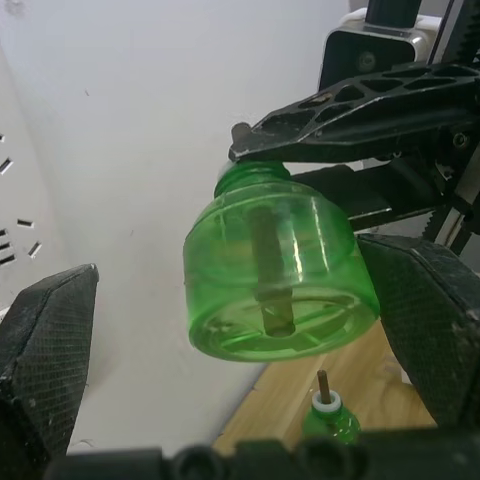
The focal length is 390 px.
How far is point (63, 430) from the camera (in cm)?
7.4
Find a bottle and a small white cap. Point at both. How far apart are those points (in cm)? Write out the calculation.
Bottle: at (279, 289), depth ≈ 8.4 cm
Small white cap: at (332, 407), depth ≈ 31.3 cm
Gap across the image ≈ 15.5 cm
Depth gap = 31.3 - 8.4 = 22.9 cm
Distance = sqrt(gap across the image^2 + depth gap^2) = sqrt(15.5^2 + 22.9^2) = 27.7 cm
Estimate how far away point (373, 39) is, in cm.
14.7
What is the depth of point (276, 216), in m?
0.093
